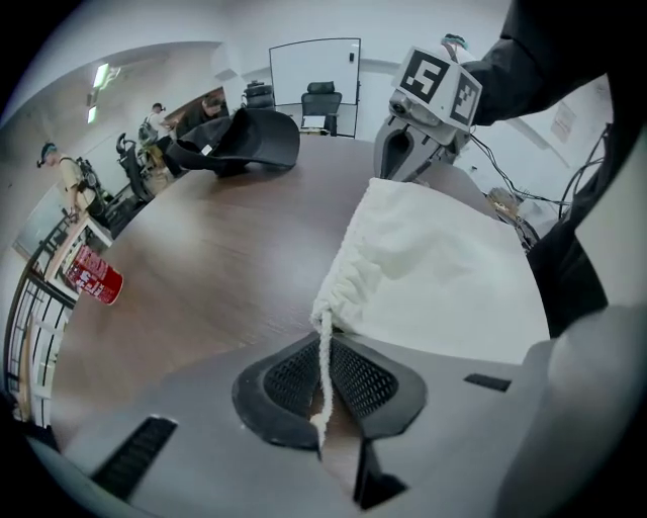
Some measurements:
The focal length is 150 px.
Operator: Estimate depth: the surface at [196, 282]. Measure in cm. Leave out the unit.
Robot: 13.2
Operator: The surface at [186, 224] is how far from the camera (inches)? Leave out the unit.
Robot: 7.3
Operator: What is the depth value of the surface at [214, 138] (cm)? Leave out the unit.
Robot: 24.6
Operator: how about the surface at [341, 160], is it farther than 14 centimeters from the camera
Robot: Yes.
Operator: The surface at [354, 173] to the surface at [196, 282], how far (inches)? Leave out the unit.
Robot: 11.7
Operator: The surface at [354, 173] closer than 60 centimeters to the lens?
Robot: Yes.
